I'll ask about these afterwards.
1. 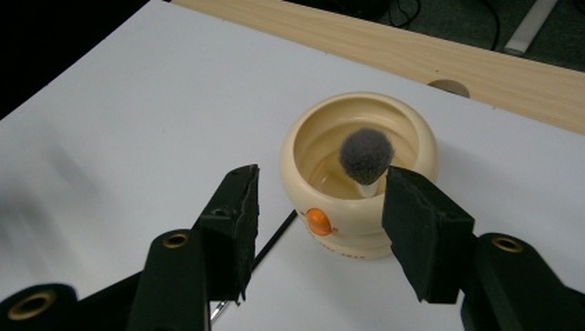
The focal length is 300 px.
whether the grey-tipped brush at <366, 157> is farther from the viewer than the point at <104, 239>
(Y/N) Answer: N
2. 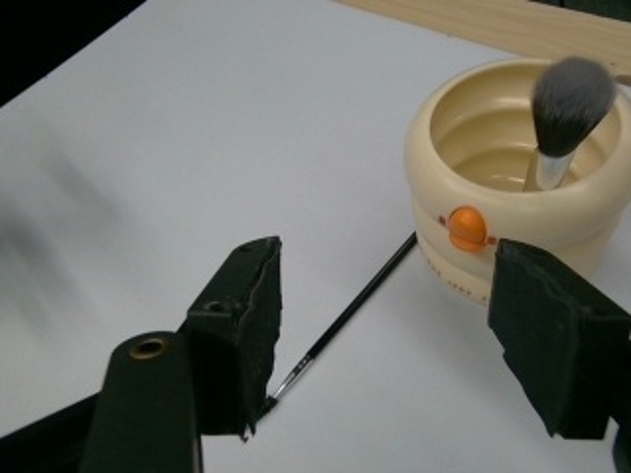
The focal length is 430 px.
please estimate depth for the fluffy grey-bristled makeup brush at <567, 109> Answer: It's roughly 117 mm from the lens.
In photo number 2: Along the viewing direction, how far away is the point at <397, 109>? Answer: Around 336 mm.
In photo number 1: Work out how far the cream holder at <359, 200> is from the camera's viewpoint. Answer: Approximately 170 mm.
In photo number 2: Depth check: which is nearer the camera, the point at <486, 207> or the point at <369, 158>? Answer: The nearer one is the point at <486, 207>.
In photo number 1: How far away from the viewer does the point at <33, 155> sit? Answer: 429 mm from the camera.
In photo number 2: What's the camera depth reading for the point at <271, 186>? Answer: Roughly 337 mm.
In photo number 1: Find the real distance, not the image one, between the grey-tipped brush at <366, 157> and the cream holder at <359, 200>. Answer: 52 mm or so.
